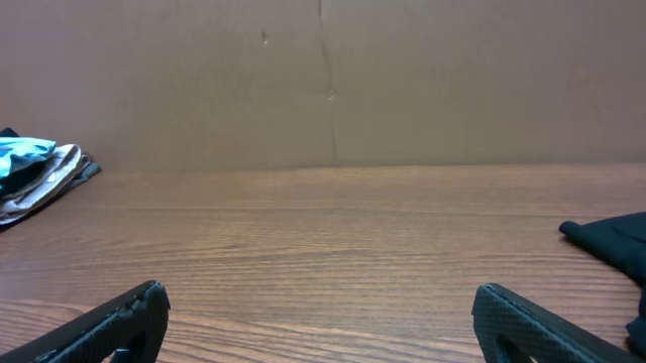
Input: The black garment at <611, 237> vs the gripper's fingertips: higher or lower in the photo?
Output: Higher.
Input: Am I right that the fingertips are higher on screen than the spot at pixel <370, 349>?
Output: Yes.
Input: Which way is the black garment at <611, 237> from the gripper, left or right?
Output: Right.
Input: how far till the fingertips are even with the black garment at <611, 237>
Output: 22.8 cm.
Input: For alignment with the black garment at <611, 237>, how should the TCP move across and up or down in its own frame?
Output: 31.7 cm to the right, 13.4 cm down.
